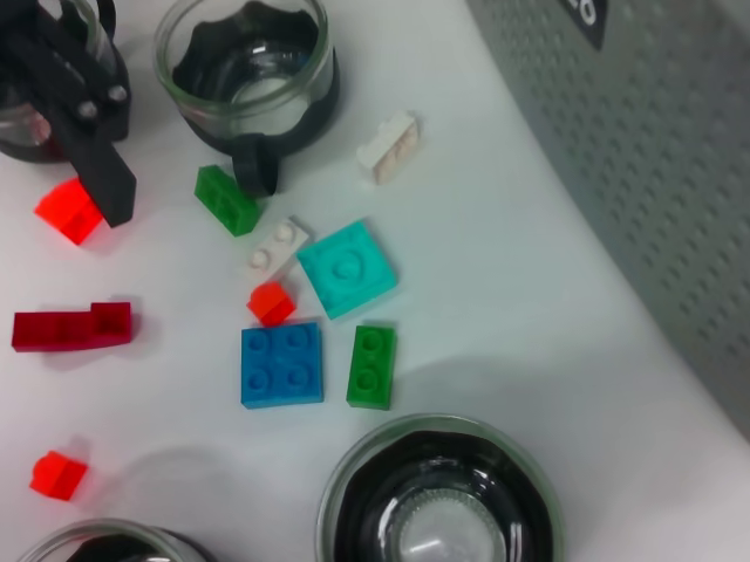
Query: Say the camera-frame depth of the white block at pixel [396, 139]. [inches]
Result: 12.2 in
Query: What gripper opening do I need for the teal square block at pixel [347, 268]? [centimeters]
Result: 3.2 cm
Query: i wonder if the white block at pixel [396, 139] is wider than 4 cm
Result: Nope
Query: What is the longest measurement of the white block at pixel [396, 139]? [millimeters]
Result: 33 mm
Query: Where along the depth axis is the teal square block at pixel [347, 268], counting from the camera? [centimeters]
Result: 29.4 cm
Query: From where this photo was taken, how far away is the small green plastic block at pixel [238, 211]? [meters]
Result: 0.306 m
